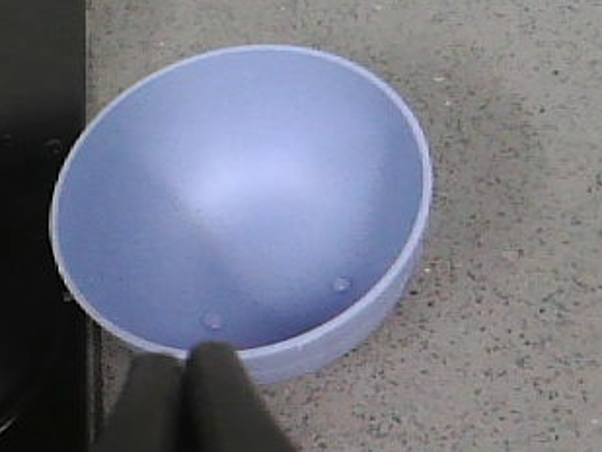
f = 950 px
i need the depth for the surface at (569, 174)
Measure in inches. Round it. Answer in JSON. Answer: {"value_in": 17}
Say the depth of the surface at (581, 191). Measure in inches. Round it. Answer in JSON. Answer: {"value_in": 17}
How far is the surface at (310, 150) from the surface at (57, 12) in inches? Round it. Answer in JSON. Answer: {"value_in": 8}
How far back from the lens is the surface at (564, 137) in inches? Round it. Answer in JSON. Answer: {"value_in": 18}
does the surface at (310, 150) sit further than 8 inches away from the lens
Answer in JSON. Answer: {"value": true}
